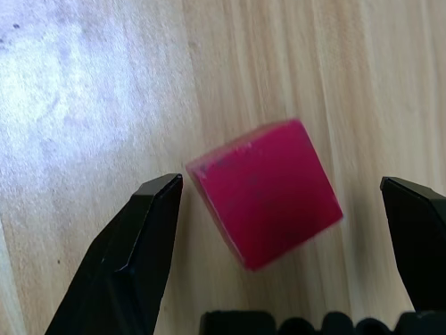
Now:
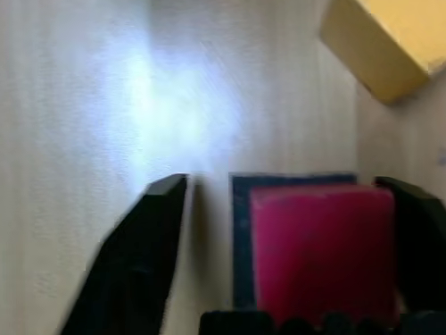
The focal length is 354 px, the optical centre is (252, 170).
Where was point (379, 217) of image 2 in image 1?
moved
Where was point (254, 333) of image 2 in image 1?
on the gripper
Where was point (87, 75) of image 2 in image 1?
out of view
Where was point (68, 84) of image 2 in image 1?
out of view
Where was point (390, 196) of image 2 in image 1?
on the gripper
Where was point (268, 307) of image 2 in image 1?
on the gripper
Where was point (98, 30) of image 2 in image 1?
out of view
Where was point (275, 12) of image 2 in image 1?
out of view
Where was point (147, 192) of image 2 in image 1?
on the gripper
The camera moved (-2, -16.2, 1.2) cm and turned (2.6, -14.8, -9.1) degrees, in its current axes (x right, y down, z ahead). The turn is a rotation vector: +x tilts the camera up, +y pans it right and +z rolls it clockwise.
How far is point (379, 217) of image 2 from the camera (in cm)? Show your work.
Match in image 1: it moved, so can't triangulate
Estimated depth ≈ 10.4 cm
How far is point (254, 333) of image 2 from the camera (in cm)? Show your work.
Match in image 1: it moves with the camera, so can't triangulate
Estimated depth ≈ 6.1 cm
